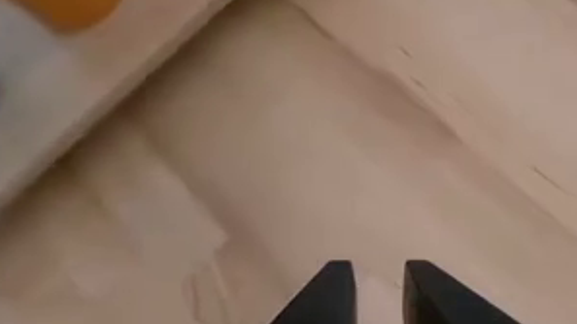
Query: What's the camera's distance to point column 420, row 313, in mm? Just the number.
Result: 93
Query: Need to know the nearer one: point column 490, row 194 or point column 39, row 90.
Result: point column 490, row 194
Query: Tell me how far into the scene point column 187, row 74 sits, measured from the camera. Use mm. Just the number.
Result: 442
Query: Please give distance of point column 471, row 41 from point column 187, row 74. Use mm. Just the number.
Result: 192
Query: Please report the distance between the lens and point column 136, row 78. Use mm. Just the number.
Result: 405
